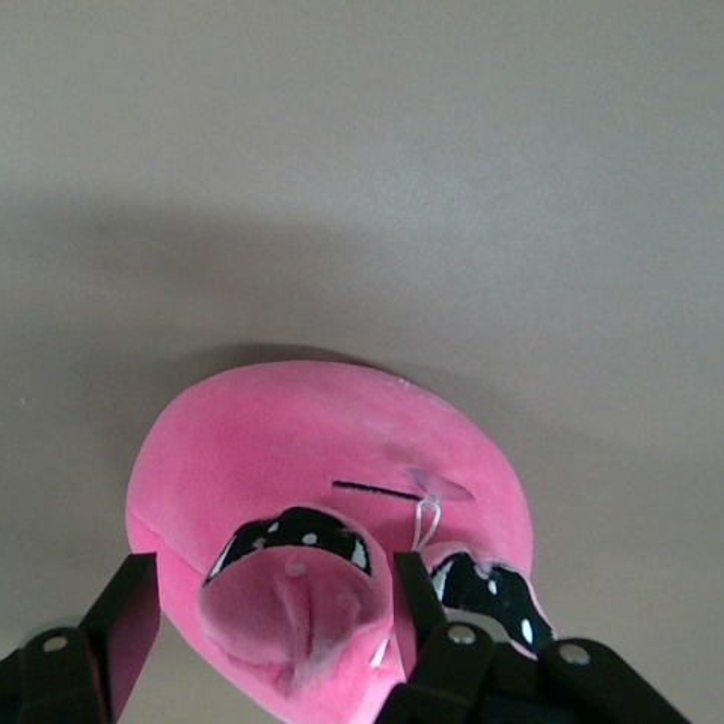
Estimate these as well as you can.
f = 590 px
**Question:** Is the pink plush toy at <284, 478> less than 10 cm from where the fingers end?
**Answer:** yes

